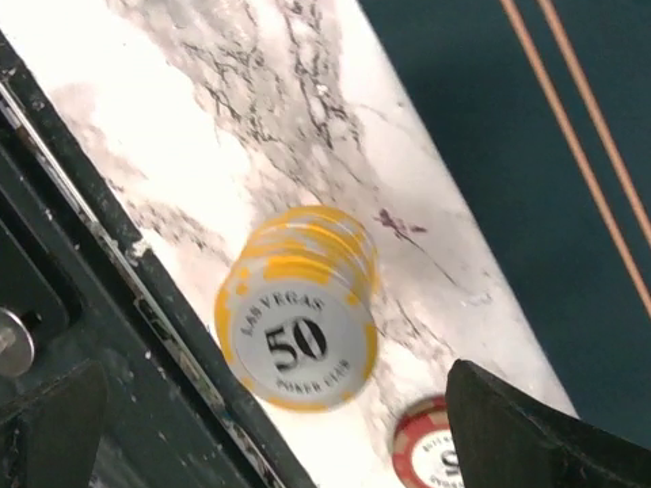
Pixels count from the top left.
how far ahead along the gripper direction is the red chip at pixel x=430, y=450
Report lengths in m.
0.005 m
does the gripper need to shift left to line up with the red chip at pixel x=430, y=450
no
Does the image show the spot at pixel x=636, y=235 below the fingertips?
no
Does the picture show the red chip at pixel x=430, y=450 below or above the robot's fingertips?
below
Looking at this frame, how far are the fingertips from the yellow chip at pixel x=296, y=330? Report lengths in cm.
1.4 cm
